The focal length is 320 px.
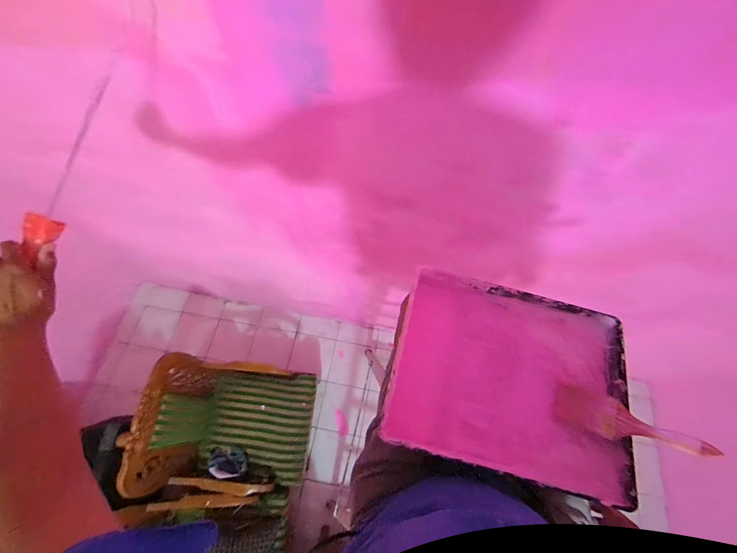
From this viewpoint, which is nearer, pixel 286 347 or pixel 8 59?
pixel 8 59

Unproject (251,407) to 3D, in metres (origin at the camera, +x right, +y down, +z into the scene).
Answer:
(-0.664, 0.742, 1.804)

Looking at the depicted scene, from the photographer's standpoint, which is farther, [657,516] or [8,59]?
[8,59]

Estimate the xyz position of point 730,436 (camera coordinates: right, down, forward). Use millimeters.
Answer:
(1065, 469, 933)

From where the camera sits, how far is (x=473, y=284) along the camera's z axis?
1.823 feet

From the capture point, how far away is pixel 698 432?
3.345 ft

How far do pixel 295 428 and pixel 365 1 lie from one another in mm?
1910

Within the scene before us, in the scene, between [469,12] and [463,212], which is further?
[463,212]

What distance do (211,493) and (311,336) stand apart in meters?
1.082

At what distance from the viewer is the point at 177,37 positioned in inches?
24.77

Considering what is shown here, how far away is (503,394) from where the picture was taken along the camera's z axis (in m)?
0.507

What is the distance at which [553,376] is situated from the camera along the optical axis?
1.682 ft

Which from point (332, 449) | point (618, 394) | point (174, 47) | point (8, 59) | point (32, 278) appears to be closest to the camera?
point (32, 278)

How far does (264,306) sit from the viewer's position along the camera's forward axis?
8.033 feet

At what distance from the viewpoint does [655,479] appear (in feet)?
3.069

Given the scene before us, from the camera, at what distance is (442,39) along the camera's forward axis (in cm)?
65.3

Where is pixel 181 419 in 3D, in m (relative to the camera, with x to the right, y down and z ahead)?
(-0.944, 0.721, 1.605)

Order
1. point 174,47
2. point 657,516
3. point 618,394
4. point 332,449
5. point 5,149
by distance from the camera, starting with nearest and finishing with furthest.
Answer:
point 618,394
point 174,47
point 657,516
point 5,149
point 332,449

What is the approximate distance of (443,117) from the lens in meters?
0.830

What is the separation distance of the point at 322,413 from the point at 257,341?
71.8 centimetres

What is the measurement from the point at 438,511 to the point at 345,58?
827 millimetres

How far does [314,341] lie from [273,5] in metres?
2.089

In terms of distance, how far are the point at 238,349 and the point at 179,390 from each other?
78.6 centimetres
